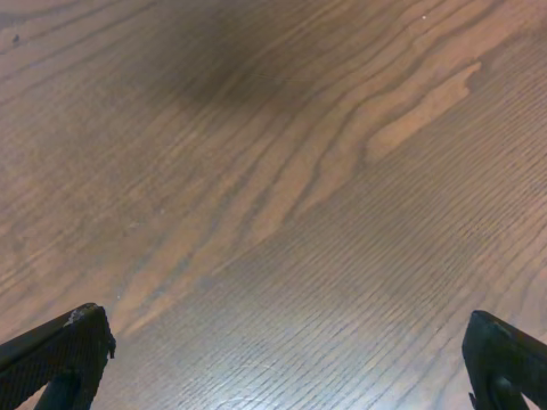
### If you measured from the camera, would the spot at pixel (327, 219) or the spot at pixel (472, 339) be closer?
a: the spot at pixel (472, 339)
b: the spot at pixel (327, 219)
a

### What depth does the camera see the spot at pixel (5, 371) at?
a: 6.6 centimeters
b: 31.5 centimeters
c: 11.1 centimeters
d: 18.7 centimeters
a

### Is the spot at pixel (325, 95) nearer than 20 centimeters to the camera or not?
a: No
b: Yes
a

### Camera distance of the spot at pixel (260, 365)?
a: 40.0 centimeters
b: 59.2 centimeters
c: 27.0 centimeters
c

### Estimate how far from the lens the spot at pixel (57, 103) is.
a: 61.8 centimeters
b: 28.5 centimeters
b

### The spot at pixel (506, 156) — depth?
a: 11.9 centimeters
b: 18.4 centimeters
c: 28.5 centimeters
c

